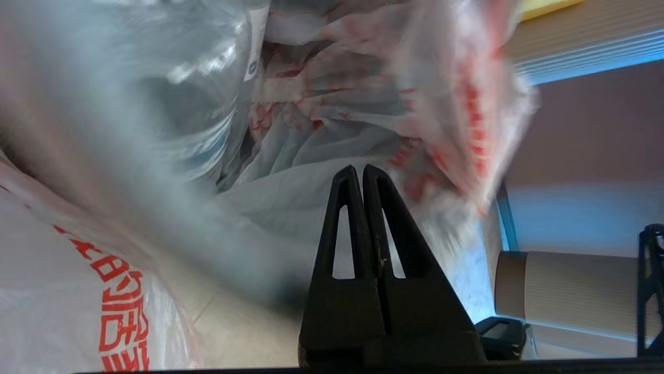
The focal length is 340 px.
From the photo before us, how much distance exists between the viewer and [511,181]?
1.261 m

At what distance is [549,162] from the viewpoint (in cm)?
115.3
